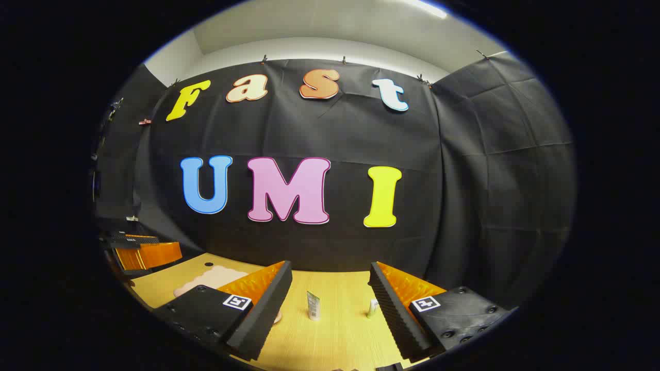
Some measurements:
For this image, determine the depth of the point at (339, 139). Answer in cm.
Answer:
Approximately 70.9cm
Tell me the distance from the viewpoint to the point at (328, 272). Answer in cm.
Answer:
Approximately 75.6cm
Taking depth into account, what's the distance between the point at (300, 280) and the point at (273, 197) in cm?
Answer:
Approximately 45.9cm
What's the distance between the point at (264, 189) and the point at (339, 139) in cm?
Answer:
Approximately 41.1cm
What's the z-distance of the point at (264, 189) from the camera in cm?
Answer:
Approximately 66.5cm
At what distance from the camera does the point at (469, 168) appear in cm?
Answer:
Approximately 61.5cm
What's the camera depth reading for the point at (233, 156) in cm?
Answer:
Approximately 63.8cm
